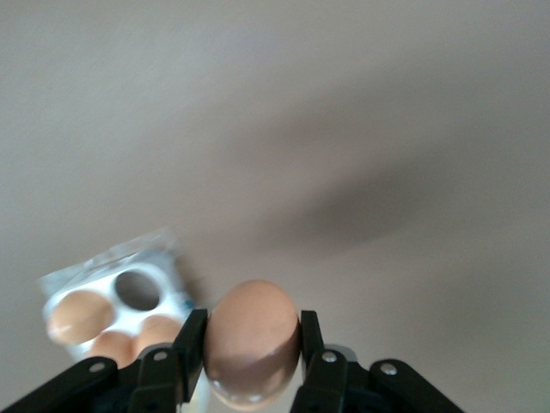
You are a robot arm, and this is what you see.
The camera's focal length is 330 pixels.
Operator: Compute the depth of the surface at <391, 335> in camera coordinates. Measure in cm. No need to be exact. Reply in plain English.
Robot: Looking through the camera, the surface at <391, 335> is about 33 cm away.
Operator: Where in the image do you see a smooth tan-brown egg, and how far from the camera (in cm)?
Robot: <253, 340>, 13 cm
